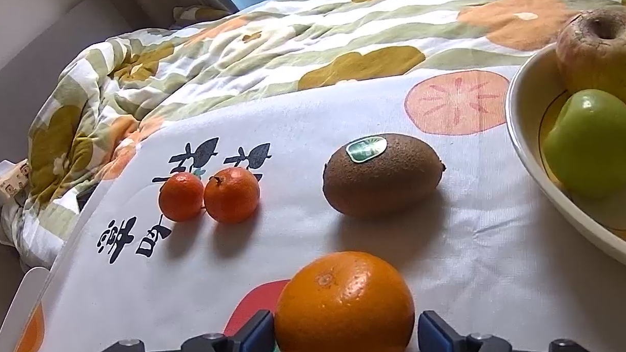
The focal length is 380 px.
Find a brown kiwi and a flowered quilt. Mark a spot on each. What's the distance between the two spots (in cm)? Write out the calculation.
Brown kiwi: pixel (381, 172), depth ≈ 19.1 cm
Flowered quilt: pixel (287, 35), depth ≈ 91.0 cm
Offset across the image ≈ 50.9 cm
Depth offset = 91.0 - 19.1 = 71.9 cm
Straight-line distance = √(offset across the image² + depth offset²) = √(50.9² + 71.9²) = 88.1 cm
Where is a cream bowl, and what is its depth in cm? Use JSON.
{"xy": [524, 138], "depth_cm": 17.1}
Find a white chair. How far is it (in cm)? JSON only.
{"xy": [24, 292], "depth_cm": 24.6}
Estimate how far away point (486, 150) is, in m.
0.22
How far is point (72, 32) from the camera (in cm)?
108.2
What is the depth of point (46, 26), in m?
1.02
